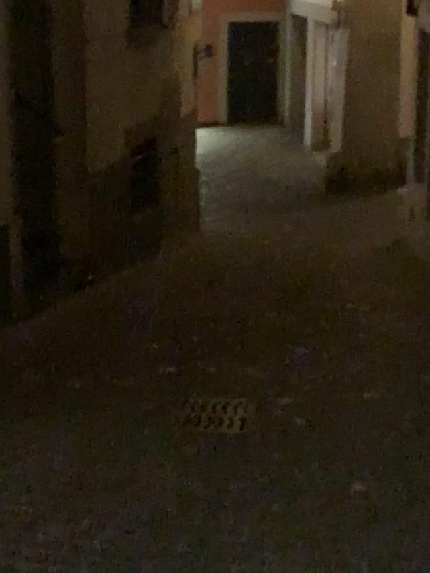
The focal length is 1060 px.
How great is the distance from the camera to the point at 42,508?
4.12 meters

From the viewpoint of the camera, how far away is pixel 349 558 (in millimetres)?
3791

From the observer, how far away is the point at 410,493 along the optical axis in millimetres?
4354

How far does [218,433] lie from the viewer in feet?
16.4

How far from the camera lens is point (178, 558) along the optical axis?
12.4 feet
